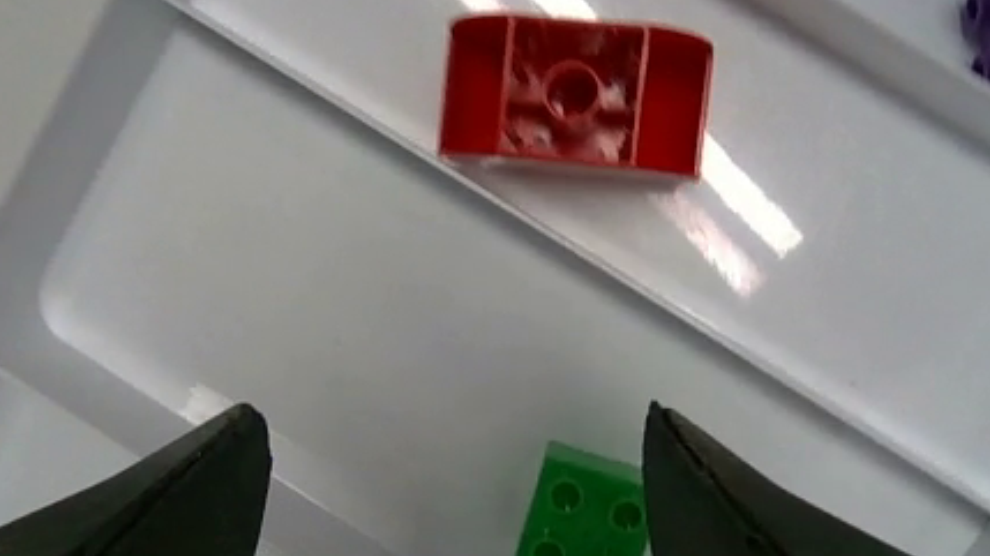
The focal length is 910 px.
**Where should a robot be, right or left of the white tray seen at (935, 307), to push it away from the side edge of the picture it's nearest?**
Right.

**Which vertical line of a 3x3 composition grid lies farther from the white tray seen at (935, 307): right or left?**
Left.

